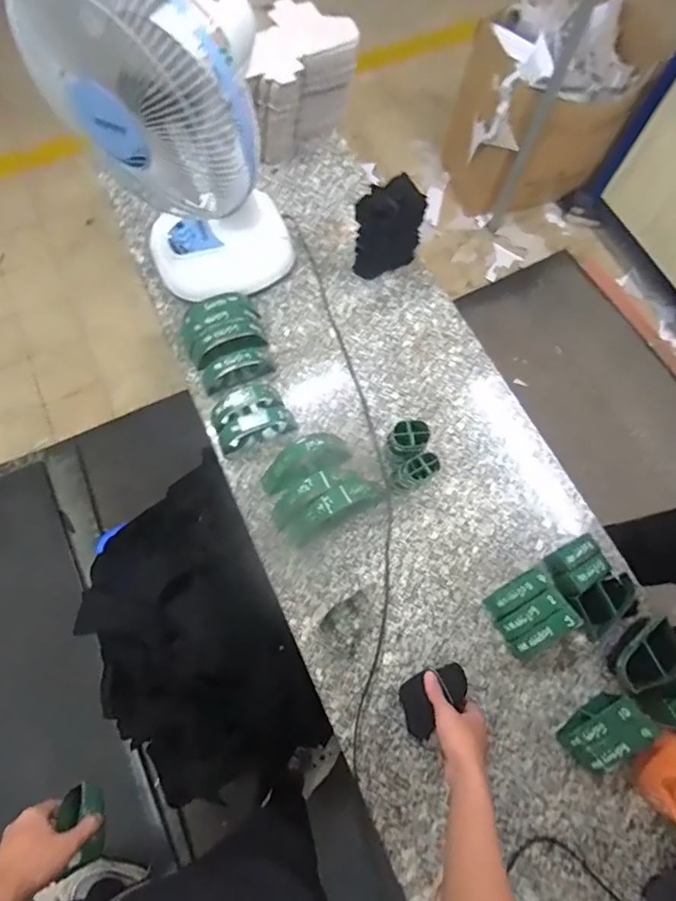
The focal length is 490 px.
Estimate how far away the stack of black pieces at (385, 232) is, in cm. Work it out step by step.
Opposite edges: (393, 177), (390, 272)
Physical span ≈ 18.0 cm
Span in pixels = sqrt((393 - 390)^2 + (272 - 177)^2) = 95 px
Depth = focal length * physical span / span in pixels = 490 * 18.0 / 95 = 92.8 cm
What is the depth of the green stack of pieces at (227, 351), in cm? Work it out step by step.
Opposite edges: (209, 299), (242, 383)
Physical span ≈ 16.8 cm
Span in pixels = sqrt((242 - 209)^2 + (383 - 299)^2) = 90 px
Depth = focal length * physical span / span in pixels = 490 * 16.8 / 90 = 91.5 cm
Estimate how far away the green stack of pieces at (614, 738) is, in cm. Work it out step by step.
Opposite edges: (577, 764), (637, 704)
Physical span ≈ 11.8 cm
Span in pixels = sqrt((637 - 577)^2 + (764 - 704)^2) = 85 px
Depth = focal length * physical span / span in pixels = 490 * 11.8 / 85 = 68.0 cm
